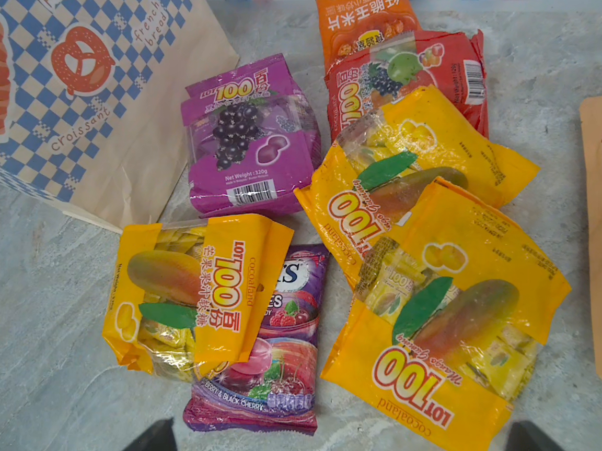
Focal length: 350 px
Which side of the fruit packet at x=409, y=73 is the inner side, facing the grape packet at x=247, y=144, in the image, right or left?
left

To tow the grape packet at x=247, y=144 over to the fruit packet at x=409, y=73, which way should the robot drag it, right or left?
right

